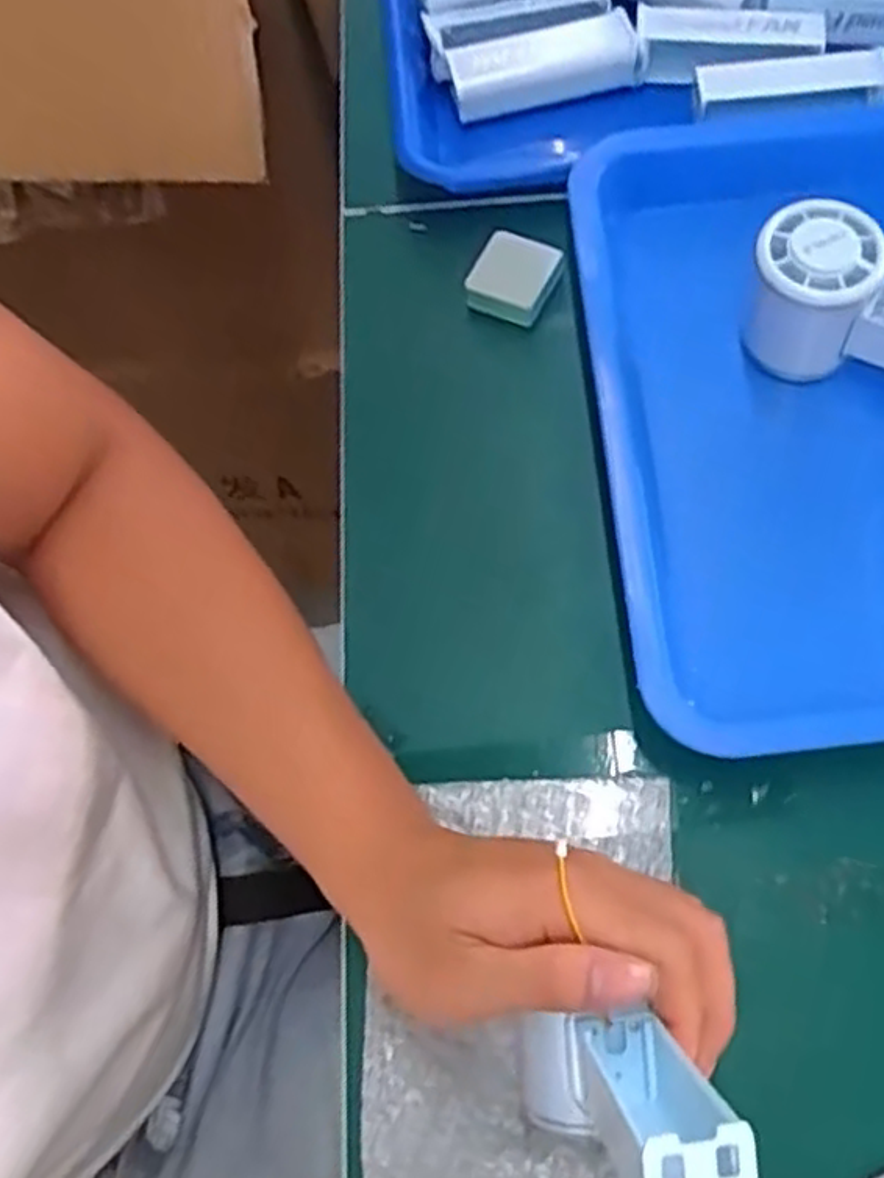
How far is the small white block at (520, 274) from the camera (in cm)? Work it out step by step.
Opposite edges: (473, 263), (554, 292)
Real size: about 4.3 cm
Size in the image = sqrt((554 - 473)^2 + (292 - 263)^2) = 86 px
Focal length: about 950 px
Depth = focal length * real size / size in the image = 950 * 4.3 / 86 = 47.5 cm
